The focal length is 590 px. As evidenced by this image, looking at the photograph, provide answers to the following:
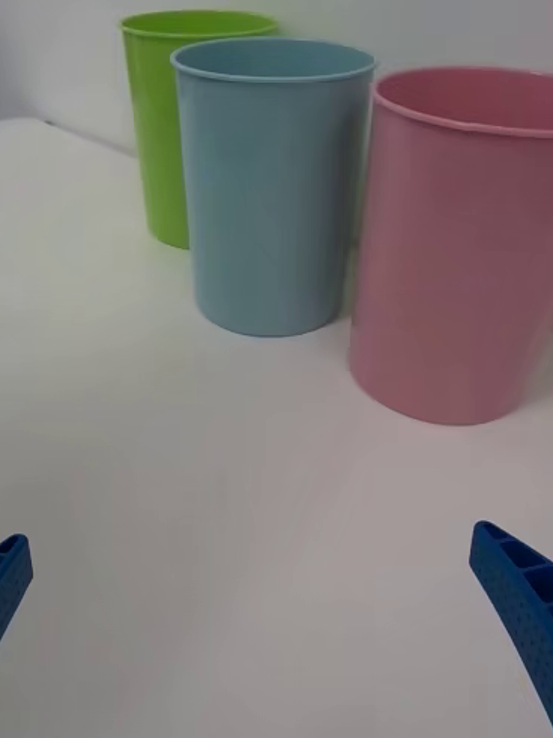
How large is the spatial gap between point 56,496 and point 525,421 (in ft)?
1.158

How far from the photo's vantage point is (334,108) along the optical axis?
429mm

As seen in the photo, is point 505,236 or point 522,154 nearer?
point 522,154

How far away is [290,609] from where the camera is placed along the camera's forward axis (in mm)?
335

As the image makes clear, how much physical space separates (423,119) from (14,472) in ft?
1.148

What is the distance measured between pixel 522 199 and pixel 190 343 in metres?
0.300

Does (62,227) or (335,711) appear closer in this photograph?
(335,711)

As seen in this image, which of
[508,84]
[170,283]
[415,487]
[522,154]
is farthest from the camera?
[170,283]

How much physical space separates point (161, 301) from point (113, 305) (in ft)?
0.156

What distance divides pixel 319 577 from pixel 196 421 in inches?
6.24

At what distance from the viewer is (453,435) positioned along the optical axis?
0.452m

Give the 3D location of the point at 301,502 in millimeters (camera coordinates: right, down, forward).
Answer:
(16, 90, 396)

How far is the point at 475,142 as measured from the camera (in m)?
0.331

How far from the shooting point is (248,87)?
408 mm

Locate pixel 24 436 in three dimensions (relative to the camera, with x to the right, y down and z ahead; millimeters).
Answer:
(-189, 51, 434)

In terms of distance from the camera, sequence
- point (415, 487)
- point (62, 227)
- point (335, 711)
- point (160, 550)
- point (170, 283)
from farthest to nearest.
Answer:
point (62, 227), point (170, 283), point (415, 487), point (160, 550), point (335, 711)

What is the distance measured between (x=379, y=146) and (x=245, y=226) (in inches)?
5.30

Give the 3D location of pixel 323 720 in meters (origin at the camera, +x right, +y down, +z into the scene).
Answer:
(0.023, 0.174, 0.289)

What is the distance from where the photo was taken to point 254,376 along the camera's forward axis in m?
0.500

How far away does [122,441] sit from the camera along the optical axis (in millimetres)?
435

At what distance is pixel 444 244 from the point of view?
14.75 inches

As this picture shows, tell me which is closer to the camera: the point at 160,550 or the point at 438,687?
the point at 438,687

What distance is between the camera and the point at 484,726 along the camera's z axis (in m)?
0.290
